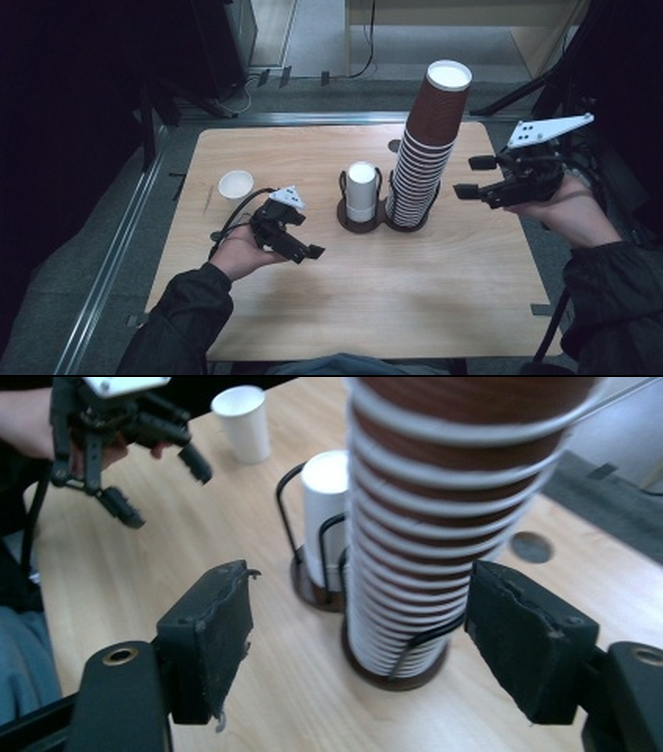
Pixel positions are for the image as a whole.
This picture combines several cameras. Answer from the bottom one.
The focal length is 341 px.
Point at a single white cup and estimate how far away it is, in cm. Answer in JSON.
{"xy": [244, 424], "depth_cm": 47.5}
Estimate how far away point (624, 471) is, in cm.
141.3
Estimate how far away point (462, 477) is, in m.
0.134
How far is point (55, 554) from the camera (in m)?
0.453
